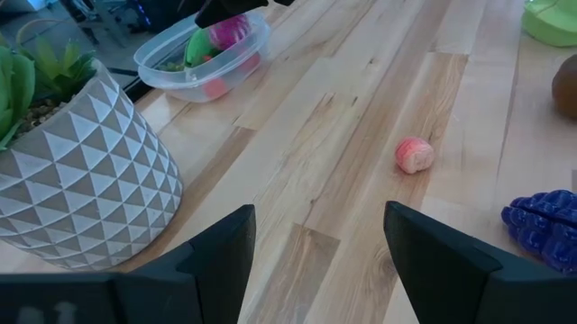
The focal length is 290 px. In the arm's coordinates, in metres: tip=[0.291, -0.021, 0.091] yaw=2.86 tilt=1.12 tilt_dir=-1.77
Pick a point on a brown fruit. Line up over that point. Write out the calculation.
Brown fruit: pixel (562, 88)
Where the gripper would land: (335, 308)
Offset right in the picture ≈ 0.194 m
Offset up in the picture ≈ 0.139 m
Picture right, in the arm's axes = (cos(yaw), sin(yaw)) = (cos(2.86), sin(2.86)) = (-0.961, 0.278)
Picture up, in the arm's axes = (-sin(yaw), cos(yaw)) = (-0.278, -0.961)
Move = offset right × picture right + offset up × picture up = 0.194 × (-0.961, 0.278) + 0.139 × (-0.278, -0.961) = (-0.225, -0.080) m
Goal = tip + move = (0.291, -0.021) + (-0.225, -0.080) = (0.066, -0.101) m
Distance to move = √((-0.225)² + (-0.080)²) = 0.239 m
Lined up before the move (within 0.02 m)? 0.239 ≥ 0.02, so no
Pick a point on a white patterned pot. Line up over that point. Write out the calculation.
White patterned pot: pixel (91, 184)
Where the gripper would land: (335, 308)
Offset right in the picture ≈ -0.150 m
Offset up in the picture ≈ 0.060 m
Picture right, in the arm's axes = (cos(yaw), sin(yaw)) = (cos(2.86), sin(2.86)) = (-0.961, 0.278)
Picture up, in the arm's axes = (-sin(yaw), cos(yaw)) = (-0.278, -0.961)
Move = offset right × picture right + offset up × picture up = -0.150 × (-0.961, 0.278) + 0.060 × (-0.278, -0.961) = (0.127, -0.099) m
Goal = tip + move = (0.291, -0.021) + (0.127, -0.099) = (0.418, -0.120) m
Distance to move = √(0.127² + (-0.099)²) = 0.161 m
Lined up before the move (within 0.02 m)? 0.161 ≥ 0.02, so no
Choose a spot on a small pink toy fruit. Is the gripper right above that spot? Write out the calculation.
Small pink toy fruit: pixel (413, 153)
Where the gripper would land: (335, 308)
Offset right in the picture ≈ 0.071 m
Offset up in the picture ≈ 0.099 m
Picture right, in the arm's axes = (cos(yaw), sin(yaw)) = (cos(2.86), sin(2.86)) = (-0.961, 0.278)
Picture up, in the arm's axes = (-sin(yaw), cos(yaw)) = (-0.278, -0.961)
Move = offset right × picture right + offset up × picture up = 0.071 × (-0.961, 0.278) + 0.099 × (-0.278, -0.961) = (-0.096, -0.075) m
Goal = tip + move = (0.291, -0.021) + (-0.096, -0.075) = (0.195, -0.096) m
Distance to move = √((-0.096)² + (-0.075)²) = 0.122 m
Lined up (within 0.02 m)? 0.122 ≥ 0.02, so no
